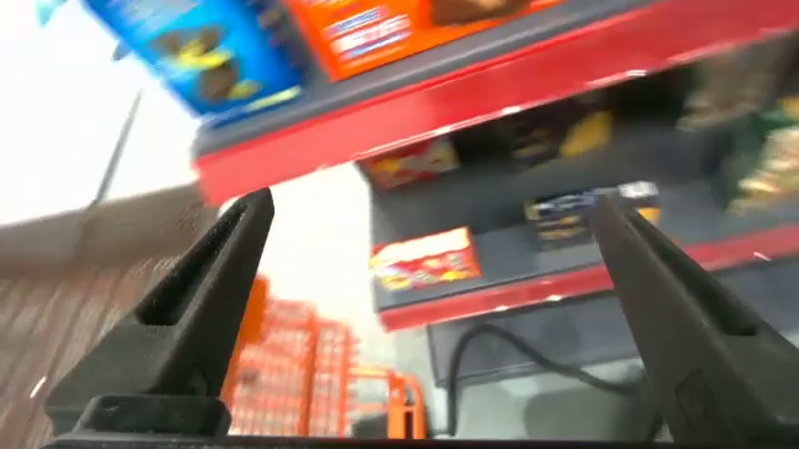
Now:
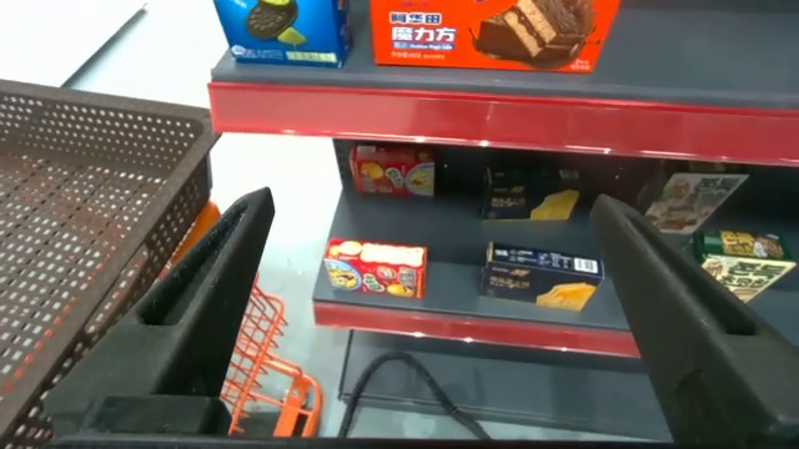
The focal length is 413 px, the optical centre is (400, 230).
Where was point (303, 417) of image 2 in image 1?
[410, 412]
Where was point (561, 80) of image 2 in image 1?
[532, 23]
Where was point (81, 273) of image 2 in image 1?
hidden
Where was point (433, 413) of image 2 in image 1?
[533, 373]
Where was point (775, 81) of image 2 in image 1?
out of view
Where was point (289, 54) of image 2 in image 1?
[252, 104]
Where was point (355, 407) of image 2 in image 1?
[454, 390]
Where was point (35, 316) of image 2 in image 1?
hidden
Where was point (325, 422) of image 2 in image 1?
[433, 411]
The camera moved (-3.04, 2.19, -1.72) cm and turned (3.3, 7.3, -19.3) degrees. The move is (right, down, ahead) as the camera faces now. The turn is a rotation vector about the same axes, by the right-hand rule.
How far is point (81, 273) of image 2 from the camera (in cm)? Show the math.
Same point in image 1: hidden, so can't triangulate
Depth by eye: about 41.9 cm
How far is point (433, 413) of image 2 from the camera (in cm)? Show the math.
Same point in image 1: (533, 373)
Lens distortion: small
Corrected for the turn = (533, 373) rotated by (-3.3, -7.3, 19.3) degrees = (422, 423)
Parallax in x = 422 - 433 = -11 px
Pixels from centre = 422 - 400 = 22 px
Depth = (focal length * move right - pixels from centre * move ahead) / parallax = (413 * (-3.04) - 22 * (-1.72)) / (-11) = (-1255.52 - (-37.84)) / (-11) = -1217.68 / (-11) = 110.7 cm
